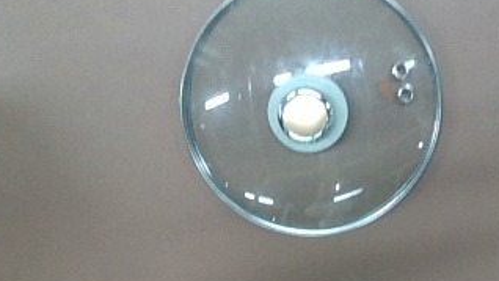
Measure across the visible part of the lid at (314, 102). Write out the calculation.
Physical size ≈ 23.9 cm
Opposite edges: (181, 102), (440, 102)
Size in pixels = 440 - 181 = 259 px
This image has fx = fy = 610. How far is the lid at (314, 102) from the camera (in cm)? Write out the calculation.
Distance from the camera = focal length × physical size / size in pixels = 610 × 23.9 / 259 = 56.3 cm
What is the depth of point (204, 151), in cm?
58.0
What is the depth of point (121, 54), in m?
0.564
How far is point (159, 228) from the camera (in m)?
0.604
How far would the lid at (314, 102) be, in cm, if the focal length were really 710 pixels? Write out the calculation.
Distance from the camera = focal length × physical size / size in pixels = 710 × 23.9 / 259 = 65.5 cm
